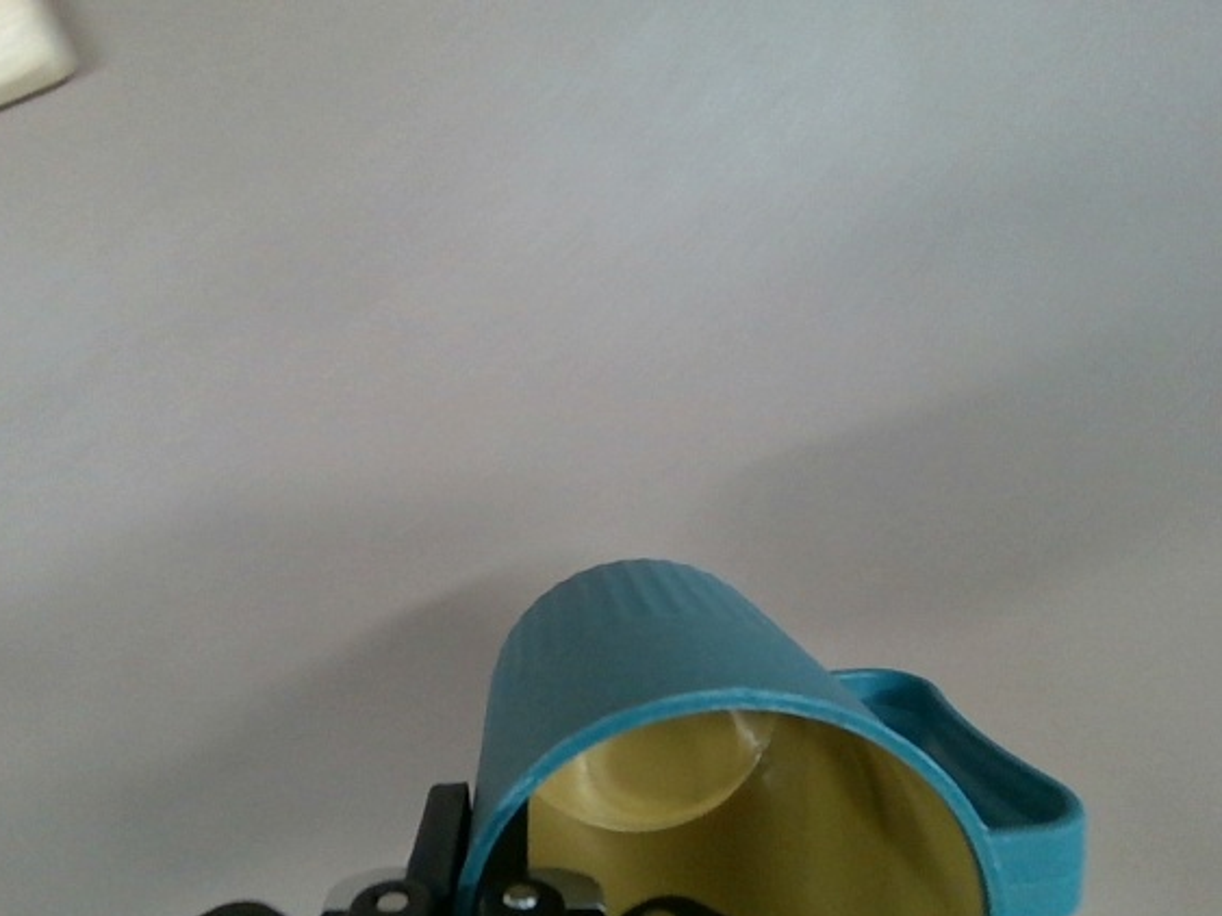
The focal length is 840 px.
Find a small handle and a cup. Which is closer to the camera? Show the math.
Small handle: pixel (995, 789), depth ≈ 17.2 cm
Cup: pixel (745, 834), depth ≈ 19.8 cm
Comparison: 17.2 < 19.8
Answer: small handle
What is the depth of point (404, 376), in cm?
30.8
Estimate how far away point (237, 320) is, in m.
0.30
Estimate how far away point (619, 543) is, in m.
0.33
